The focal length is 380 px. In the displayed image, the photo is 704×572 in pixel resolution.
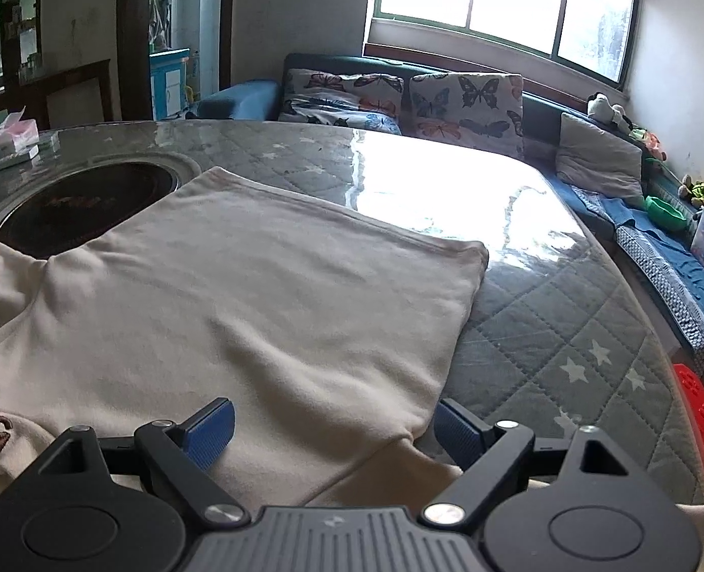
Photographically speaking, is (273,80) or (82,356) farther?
(273,80)

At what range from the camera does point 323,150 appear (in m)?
0.482

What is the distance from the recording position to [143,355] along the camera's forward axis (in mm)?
179

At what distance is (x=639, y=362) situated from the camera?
0.227 meters

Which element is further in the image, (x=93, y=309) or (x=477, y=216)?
(x=477, y=216)

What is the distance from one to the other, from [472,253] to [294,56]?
197.2 centimetres

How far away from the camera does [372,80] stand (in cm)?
171.8

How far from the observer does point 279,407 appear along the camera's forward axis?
0.543ft

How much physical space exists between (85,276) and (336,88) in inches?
70.77

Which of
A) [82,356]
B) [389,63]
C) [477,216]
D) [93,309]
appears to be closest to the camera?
[82,356]

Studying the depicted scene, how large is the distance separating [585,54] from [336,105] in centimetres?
211.2

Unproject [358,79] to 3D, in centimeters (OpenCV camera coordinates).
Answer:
(4.3, -105.4, 171.4)

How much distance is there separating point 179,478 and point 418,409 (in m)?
0.130

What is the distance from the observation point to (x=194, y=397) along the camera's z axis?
0.537 feet

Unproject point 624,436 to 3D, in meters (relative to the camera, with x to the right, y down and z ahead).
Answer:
(0.169, 0.087, 0.171)

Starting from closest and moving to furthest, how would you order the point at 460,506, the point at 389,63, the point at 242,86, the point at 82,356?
the point at 460,506 < the point at 82,356 < the point at 242,86 < the point at 389,63

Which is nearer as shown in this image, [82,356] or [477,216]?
[82,356]

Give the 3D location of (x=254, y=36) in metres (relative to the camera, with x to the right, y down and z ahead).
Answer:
(-0.532, -1.447, 1.764)

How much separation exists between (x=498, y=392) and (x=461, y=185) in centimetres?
31.0

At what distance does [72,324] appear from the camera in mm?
186

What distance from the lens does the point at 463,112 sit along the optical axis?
171.4 cm

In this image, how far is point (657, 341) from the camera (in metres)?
0.249

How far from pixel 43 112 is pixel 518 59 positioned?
3.382 meters
